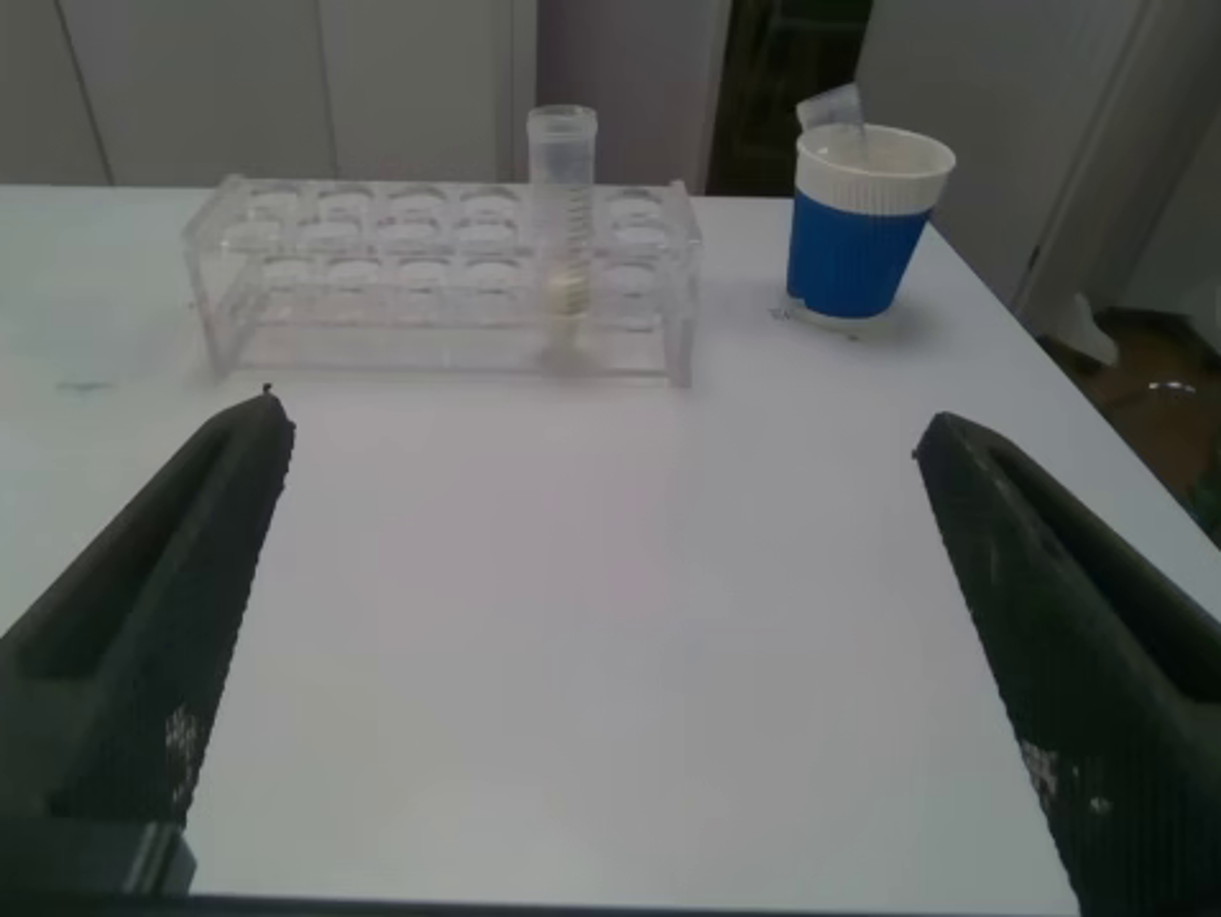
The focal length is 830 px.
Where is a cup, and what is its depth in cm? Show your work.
Position in the image: (874, 169)
Opposite edges: (862, 322), (878, 126)
Size in the image = √((878 − 862)² + (322 − 126)²) = 197 px
Actual size ≈ 10.3 cm
Depth = focal length × actual size / size in the image = 830 × 10.3 / 197 = 43.4 cm
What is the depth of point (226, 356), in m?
0.418
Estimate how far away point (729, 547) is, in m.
0.328
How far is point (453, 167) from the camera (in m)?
1.155
